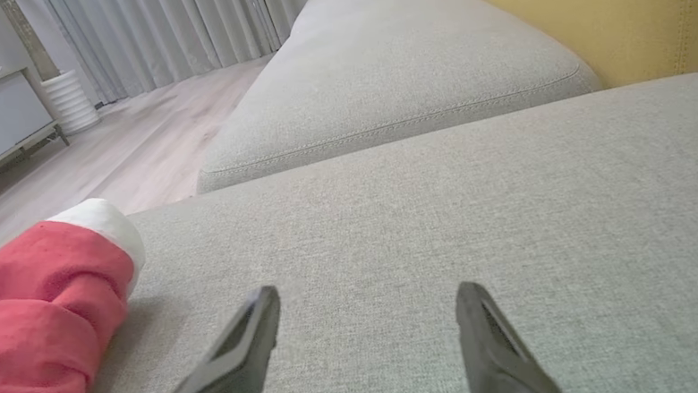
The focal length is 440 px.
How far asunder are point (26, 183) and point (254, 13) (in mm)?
2022

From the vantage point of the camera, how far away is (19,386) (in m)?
0.170

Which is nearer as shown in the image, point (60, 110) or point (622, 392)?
point (622, 392)

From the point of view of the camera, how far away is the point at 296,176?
38.8 cm

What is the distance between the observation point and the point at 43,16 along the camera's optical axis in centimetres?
347.4

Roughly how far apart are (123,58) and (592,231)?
4.183 metres

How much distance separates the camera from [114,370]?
0.214 m

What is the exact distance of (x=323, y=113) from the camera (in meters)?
0.610

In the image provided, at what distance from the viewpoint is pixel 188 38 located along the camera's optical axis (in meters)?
3.667

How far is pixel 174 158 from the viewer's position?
6.396 ft

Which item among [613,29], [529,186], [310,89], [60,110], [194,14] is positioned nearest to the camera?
[529,186]

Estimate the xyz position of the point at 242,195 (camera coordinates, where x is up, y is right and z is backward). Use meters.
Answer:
(0.000, -0.089, -0.379)

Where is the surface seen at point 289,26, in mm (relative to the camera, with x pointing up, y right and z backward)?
(1274, -449, -3583)

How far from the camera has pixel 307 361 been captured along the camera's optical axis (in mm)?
184

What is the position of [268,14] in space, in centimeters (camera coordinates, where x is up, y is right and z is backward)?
(135.0, -60.0, -356.5)

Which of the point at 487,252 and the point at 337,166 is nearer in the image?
the point at 487,252

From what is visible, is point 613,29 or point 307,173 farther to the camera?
point 613,29

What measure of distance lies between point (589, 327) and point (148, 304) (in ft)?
0.761

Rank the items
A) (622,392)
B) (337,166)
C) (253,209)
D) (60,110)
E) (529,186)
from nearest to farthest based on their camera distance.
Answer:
(622,392) → (529,186) → (253,209) → (337,166) → (60,110)

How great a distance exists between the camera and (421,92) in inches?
22.69

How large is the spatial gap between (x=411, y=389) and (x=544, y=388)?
98 millimetres

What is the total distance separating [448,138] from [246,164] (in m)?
0.310

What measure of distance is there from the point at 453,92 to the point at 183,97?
2.924 meters
